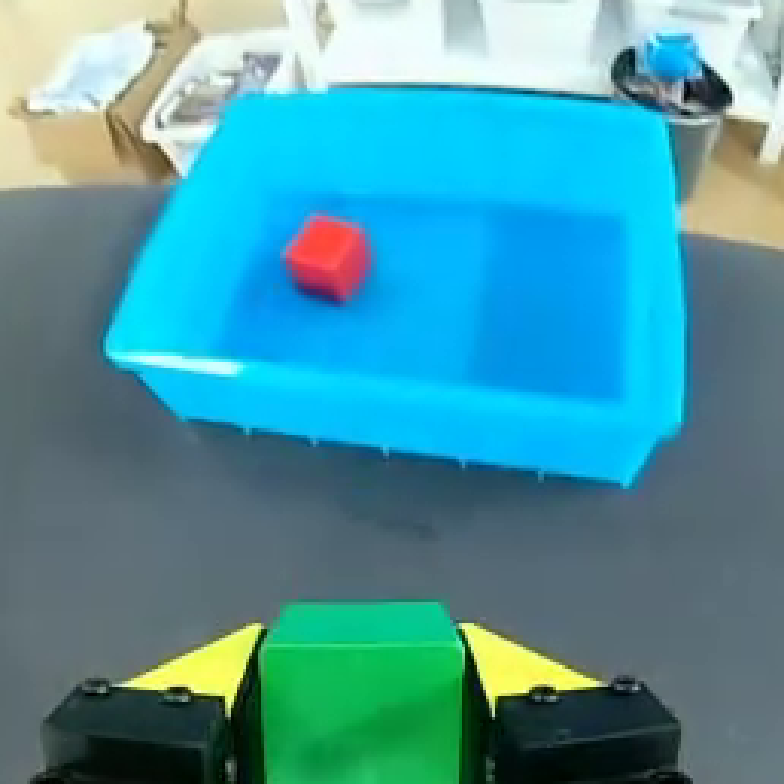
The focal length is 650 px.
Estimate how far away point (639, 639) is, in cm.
22.9
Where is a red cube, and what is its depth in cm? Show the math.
Position in the image: (326, 256)
Edge pixels: (310, 292), (345, 221)
Apparent size = √((345 − 310)² + (292 − 221)²) = 79 px
True size ≈ 3.9 cm
Distance = focal length × true size ÷ apparent size = 650 × 3.9 ÷ 79 = 32.1 cm
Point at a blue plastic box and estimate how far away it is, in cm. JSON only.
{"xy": [508, 332], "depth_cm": 29.9}
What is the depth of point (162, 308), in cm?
27.8
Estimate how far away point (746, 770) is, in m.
0.194
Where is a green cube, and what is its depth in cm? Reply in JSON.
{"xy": [360, 679], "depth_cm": 9.6}
